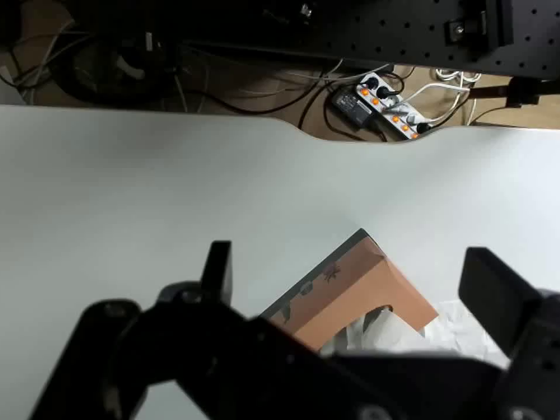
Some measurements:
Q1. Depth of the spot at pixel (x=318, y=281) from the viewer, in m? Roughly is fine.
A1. 0.63 meters

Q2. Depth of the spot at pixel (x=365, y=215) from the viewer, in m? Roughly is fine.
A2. 0.67 meters

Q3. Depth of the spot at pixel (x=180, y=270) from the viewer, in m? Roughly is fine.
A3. 0.67 meters

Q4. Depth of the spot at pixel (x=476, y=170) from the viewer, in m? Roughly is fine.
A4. 0.67 meters

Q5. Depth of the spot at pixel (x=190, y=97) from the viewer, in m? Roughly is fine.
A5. 1.51 meters

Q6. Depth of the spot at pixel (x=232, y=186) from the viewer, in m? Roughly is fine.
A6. 0.64 meters

